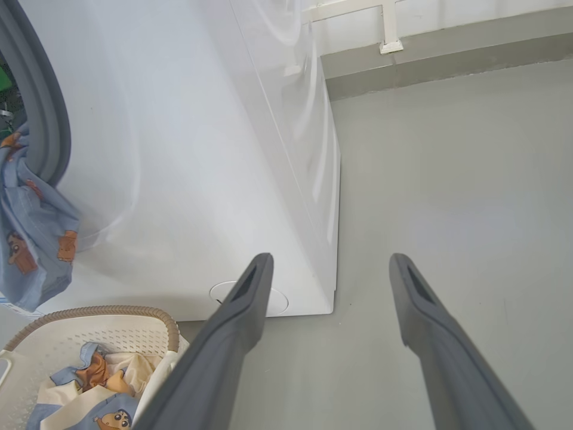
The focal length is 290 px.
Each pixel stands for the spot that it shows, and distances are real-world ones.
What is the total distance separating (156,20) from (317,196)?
0.826ft

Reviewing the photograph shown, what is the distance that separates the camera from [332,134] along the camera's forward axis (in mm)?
557

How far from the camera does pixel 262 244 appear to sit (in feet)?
0.985

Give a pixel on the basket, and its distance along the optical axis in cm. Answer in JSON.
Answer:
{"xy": [136, 325], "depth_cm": 39.8}

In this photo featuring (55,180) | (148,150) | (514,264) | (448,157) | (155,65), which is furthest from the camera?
(448,157)

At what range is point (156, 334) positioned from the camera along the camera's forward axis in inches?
15.80

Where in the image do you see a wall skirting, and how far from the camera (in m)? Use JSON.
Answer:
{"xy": [477, 53], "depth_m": 0.706}

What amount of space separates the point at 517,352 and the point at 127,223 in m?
0.450

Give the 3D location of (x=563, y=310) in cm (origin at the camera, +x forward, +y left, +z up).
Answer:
(31.5, -34.0, -11.9)

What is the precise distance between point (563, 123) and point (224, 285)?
0.699 meters

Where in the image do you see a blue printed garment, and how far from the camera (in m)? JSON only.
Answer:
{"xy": [18, 221], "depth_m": 0.288}

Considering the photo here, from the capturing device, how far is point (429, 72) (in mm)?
759

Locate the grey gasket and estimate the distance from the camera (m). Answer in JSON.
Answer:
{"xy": [47, 119], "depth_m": 0.246}

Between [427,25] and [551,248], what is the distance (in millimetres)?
792

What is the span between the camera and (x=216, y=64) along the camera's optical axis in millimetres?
177

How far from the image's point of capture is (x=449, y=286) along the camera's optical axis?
38.8 cm

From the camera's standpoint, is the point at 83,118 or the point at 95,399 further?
the point at 95,399

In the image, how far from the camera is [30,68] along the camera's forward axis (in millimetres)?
215

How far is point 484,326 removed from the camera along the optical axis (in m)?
0.339

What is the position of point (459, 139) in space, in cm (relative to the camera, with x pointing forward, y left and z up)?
(57.8, -36.4, 16.0)

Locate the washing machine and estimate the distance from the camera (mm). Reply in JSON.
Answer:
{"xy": [190, 150], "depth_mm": 226}

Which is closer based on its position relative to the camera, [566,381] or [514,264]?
[566,381]
